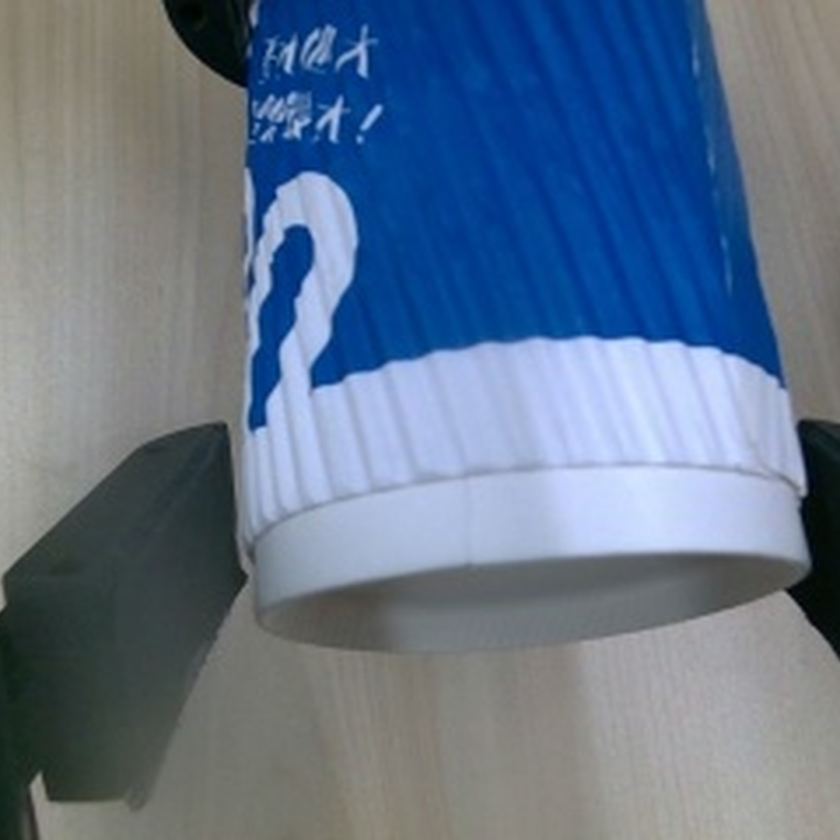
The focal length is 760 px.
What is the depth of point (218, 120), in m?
0.197
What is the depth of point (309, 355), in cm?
7.8
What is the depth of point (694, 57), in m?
0.079
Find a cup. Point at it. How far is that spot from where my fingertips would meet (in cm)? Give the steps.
Where the fingertips would meet: at (499, 462), depth: about 11.2 cm
Cup: at (526, 481), depth: about 5.8 cm
Forward = object depth - fingertip depth = 5.8 - 11.2 = -5.4 cm
Right of the fingertips: about -0.2 cm
Down from the fingertips: about -0.2 cm
Total distance = sqrt(forward^2 + right^2 + down^2) = sqrt((-5.4)^2 + (-0.2)^2 + (-0.2)^2) = 5.4 cm
